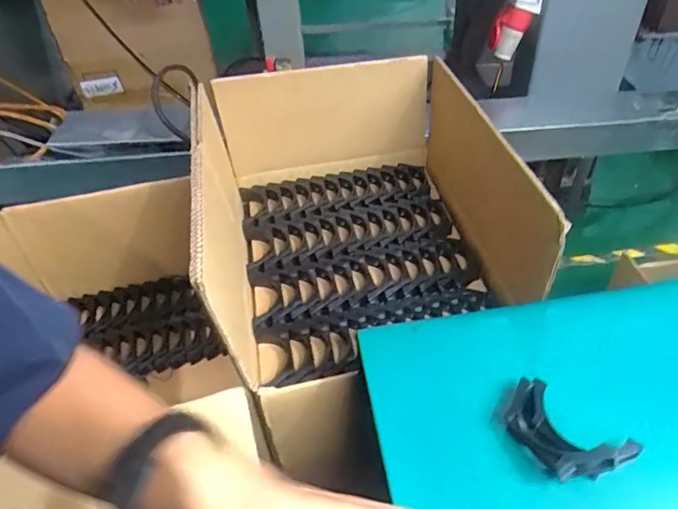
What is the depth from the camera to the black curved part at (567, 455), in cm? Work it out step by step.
Opposite edges: (516, 383), (634, 459)
Real size across the view ≈ 11.0 cm
Apparent size = √((634 − 516)² + (459 − 383)²) = 140 px
Focal length ≈ 520 px
Depth = focal length × real size / apparent size = 520 × 11.0 / 140 = 40.9 cm
